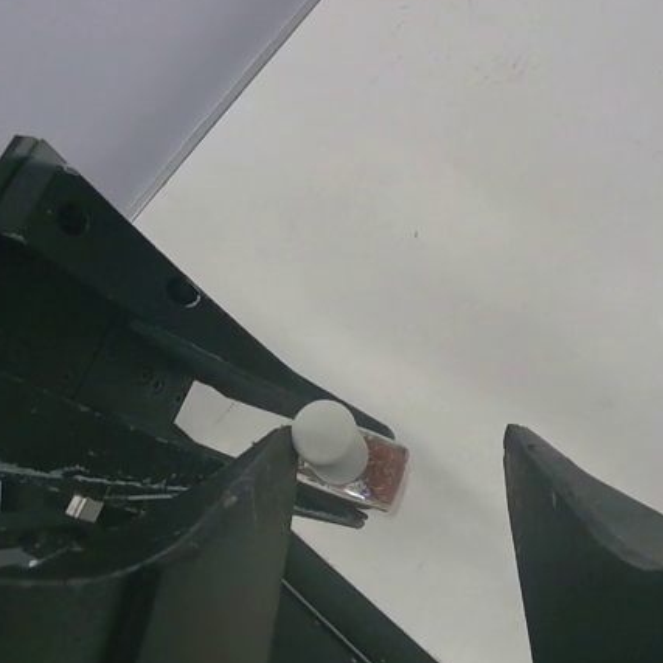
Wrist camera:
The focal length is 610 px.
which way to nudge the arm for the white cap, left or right Left
